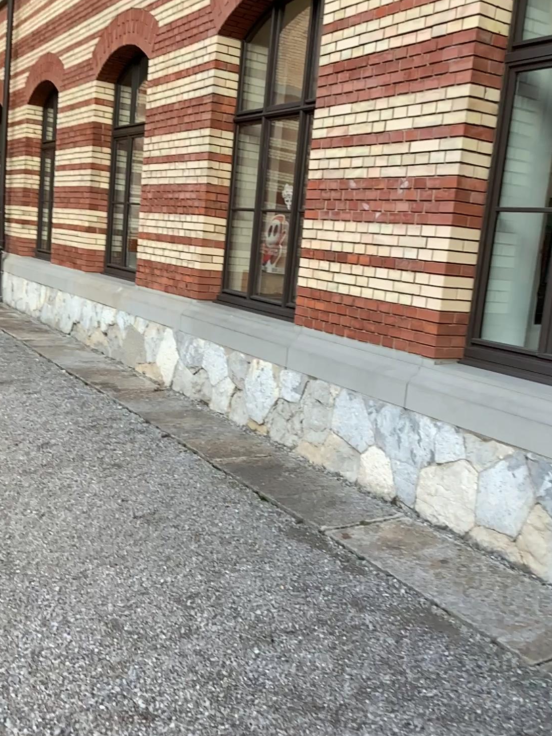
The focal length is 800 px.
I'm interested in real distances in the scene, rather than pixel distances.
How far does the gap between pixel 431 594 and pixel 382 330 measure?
182 centimetres

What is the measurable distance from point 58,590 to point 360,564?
1.42 m

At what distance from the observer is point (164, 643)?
3036 mm

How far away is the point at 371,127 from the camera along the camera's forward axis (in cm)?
490

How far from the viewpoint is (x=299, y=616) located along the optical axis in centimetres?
333

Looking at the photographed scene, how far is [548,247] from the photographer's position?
4.31 m

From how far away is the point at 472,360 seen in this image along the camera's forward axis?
456 centimetres

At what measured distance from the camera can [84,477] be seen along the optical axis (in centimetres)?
487

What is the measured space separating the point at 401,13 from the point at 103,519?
135 inches

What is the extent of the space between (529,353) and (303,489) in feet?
5.19

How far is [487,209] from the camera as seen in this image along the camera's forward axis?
15.1 feet

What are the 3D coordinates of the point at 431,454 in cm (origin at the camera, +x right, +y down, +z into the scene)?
(89, 50, 454)

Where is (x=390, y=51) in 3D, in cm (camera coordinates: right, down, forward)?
(70, -193, 481)

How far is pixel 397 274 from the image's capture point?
4834 millimetres

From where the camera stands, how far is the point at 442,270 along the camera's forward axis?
4.67 metres

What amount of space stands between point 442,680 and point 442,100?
321cm

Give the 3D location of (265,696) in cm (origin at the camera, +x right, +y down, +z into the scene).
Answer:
(-3, 112, 274)

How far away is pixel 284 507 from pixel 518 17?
3054 millimetres
